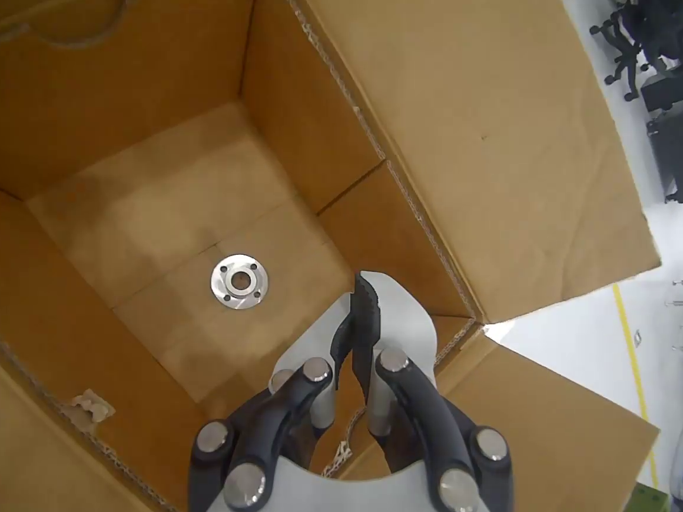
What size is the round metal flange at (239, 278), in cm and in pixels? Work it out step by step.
Real span ≈ 5.7 cm
Opposite edges: (239, 254), (239, 309)
Apparent span = 309 - 254 = 55 px
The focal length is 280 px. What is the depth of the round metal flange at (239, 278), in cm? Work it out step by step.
Depth = focal length * real span / apparent span = 280 * 5.7 / 55 = 29.0 cm
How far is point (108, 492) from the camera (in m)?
0.12
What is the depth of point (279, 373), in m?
0.09
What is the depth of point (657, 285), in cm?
203.2
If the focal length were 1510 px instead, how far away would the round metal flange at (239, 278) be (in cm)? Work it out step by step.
Depth = focal length * real span / apparent span = 1510 * 5.7 / 55 = 156.5 cm
